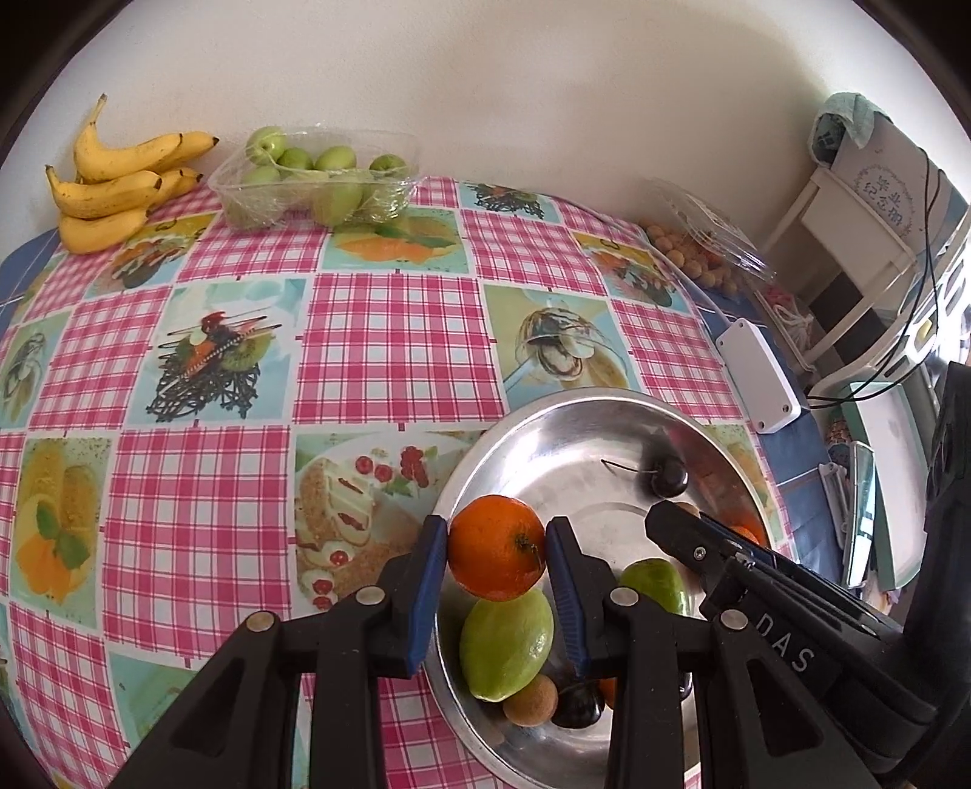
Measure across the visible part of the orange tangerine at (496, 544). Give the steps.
Physical size ≈ 3.8 cm
Edges: (496, 494), (496, 601)
Size in the image = 601 - 494 = 107 px
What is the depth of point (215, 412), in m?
0.17
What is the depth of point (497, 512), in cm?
12.5
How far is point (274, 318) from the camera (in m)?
0.21
